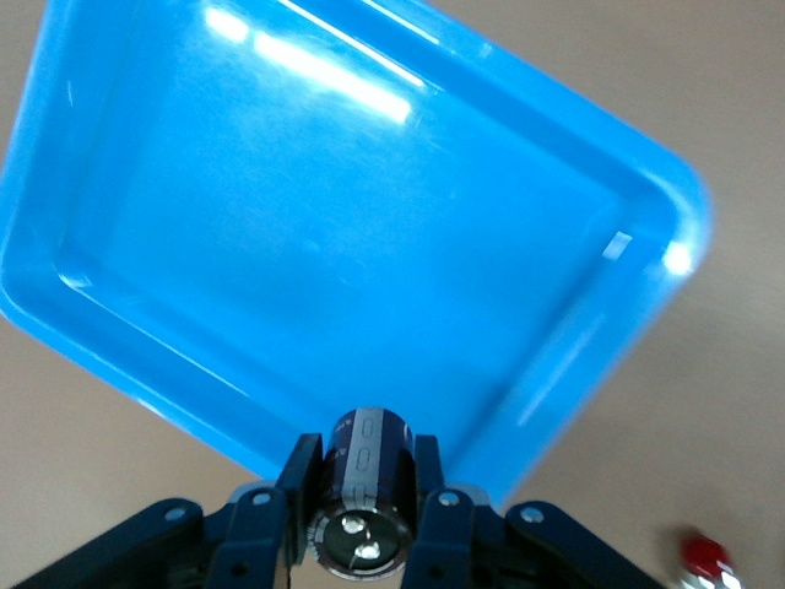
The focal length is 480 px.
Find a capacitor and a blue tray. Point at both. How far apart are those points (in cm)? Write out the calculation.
Capacitor: pixel (368, 461), depth ~ 14.3 cm
Blue tray: pixel (368, 209), depth ~ 26.5 cm
Gap across the image ~ 10.0 cm
Depth gap = 26.5 - 14.3 = 12.2 cm
Distance = sqrt(gap across the image**2 + depth gap**2) = sqrt(10.0**2 + 12.2**2) = 15.8 cm
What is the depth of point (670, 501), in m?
0.28
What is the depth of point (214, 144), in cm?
26.9
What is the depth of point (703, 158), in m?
0.24
